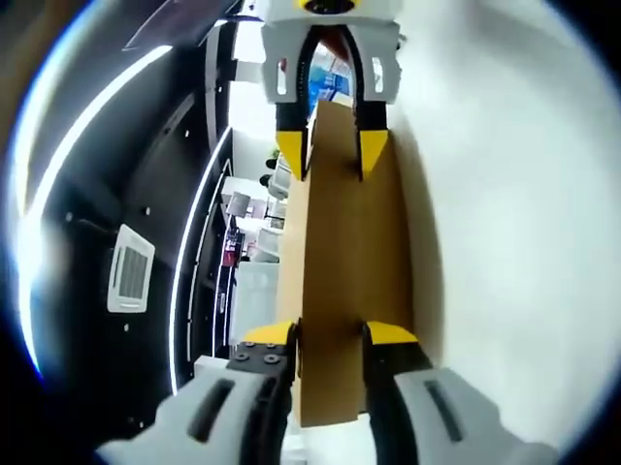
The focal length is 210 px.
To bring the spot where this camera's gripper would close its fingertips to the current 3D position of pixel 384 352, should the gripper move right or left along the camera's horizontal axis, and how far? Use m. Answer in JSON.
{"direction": "right", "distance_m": 0.029}

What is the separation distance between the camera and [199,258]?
4413mm

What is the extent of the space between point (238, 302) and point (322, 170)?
3.474ft

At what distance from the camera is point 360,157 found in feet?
0.502

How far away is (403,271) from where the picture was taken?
0.153m

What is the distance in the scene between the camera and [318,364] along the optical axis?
0.357ft

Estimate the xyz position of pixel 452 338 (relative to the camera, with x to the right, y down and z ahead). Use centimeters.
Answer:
(8.5, 6.8, 10.3)

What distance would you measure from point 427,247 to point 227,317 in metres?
6.184

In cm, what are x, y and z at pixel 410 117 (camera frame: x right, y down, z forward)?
(9.4, -12.9, 18.1)

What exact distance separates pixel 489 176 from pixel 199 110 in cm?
475.6

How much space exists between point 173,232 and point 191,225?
85.9 cm

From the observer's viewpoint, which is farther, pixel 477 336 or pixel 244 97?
pixel 244 97

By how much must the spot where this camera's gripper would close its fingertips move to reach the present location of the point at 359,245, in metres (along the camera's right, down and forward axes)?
(0.028, -0.043, 0.021)

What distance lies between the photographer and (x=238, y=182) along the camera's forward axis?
18.132 ft

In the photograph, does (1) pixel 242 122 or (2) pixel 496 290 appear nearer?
(2) pixel 496 290

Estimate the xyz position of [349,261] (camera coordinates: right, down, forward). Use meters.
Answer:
(0.017, 0.017, 0.139)

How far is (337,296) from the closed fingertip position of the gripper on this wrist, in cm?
1.6

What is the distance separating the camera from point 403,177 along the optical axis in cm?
19.0

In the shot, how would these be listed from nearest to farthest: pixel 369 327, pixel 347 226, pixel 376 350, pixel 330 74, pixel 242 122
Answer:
pixel 376 350, pixel 369 327, pixel 347 226, pixel 330 74, pixel 242 122

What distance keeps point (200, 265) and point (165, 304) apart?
6.054 ft

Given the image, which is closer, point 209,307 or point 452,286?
point 452,286

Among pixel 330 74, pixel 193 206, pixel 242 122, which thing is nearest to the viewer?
pixel 330 74

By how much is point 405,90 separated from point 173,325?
173.79 inches

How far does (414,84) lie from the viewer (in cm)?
17.2

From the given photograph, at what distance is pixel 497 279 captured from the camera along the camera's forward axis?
3.27 inches

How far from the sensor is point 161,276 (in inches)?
106.29

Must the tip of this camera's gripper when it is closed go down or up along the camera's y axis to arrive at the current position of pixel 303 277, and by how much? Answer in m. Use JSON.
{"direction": "up", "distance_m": 0.024}
